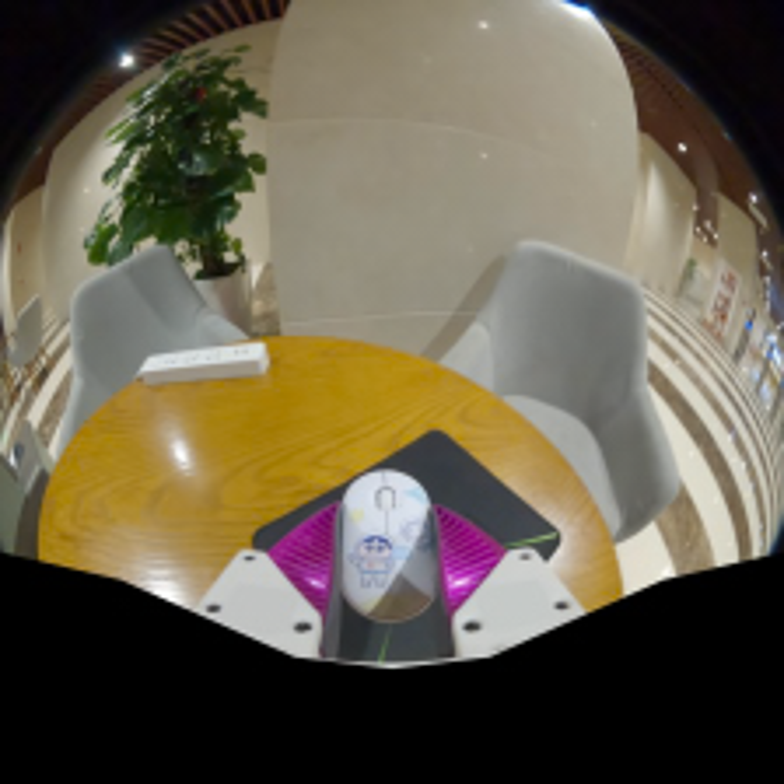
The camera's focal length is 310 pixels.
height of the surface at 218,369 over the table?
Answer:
It's 18 mm up.
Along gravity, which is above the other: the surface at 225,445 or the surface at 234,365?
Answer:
It's the surface at 234,365.
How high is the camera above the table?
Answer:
It's 277 mm up.
